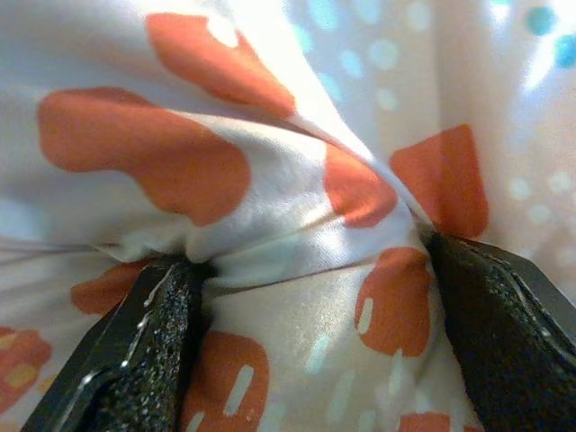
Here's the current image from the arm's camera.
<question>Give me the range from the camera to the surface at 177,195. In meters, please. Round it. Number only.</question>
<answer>0.08</answer>
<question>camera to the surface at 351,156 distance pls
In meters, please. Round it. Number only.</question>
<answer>0.08</answer>
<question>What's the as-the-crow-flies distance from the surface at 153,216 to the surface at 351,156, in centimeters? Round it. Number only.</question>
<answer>5</answer>
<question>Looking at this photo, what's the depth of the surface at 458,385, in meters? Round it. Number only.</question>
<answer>0.08</answer>
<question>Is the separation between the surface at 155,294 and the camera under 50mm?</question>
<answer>No.</answer>
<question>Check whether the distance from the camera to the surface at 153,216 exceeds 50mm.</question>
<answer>Yes.</answer>
